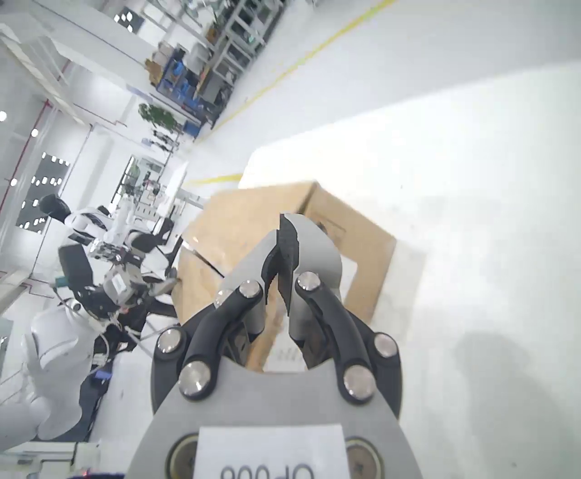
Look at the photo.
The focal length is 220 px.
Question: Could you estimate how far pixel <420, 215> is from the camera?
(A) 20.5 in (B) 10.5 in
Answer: (B)

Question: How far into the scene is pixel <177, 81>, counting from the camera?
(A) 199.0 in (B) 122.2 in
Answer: (A)

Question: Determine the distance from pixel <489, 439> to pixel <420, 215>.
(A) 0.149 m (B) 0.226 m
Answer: (B)

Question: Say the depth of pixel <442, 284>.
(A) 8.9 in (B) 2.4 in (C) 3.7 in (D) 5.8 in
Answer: (A)

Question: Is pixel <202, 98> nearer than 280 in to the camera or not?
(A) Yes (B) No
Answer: (A)

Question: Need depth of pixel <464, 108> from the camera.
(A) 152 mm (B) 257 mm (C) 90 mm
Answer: (B)

